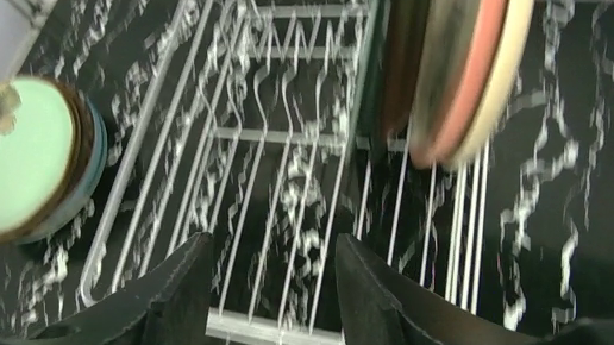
- If the image centre were the origin and the x-axis pointed left, would the orange plate at (492, 13)'s x value be negative or positive?
- negative
- Should the camera swing left or right to carry the orange plate at (492, 13) away from the centre of the view?
- left
